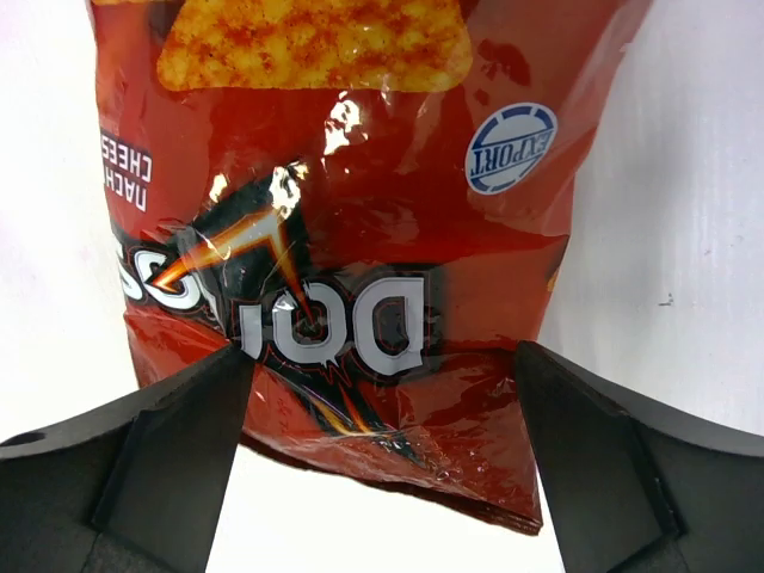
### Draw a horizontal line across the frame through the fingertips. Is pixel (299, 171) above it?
yes

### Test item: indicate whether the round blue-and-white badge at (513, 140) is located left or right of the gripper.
right

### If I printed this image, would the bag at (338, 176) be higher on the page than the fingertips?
yes

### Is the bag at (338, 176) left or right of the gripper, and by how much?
9 millimetres to the left

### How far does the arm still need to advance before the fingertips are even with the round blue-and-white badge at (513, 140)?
9 millimetres

